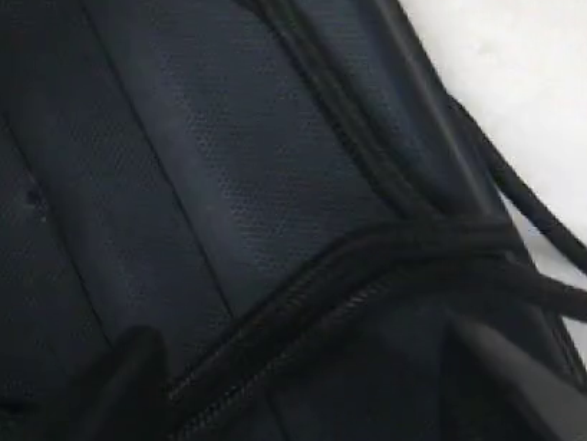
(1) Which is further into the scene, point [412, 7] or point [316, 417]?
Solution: point [412, 7]
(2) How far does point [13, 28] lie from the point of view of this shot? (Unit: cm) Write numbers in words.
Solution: twenty centimetres
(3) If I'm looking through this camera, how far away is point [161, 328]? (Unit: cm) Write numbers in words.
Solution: nineteen centimetres
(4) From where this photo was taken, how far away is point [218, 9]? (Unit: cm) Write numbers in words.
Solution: nineteen centimetres
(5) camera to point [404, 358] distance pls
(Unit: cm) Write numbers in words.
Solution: eighteen centimetres
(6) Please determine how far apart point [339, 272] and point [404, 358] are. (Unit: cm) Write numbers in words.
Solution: three centimetres
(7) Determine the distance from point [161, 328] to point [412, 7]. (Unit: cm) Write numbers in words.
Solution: thirteen centimetres
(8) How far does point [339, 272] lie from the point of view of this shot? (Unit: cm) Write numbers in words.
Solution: eighteen centimetres
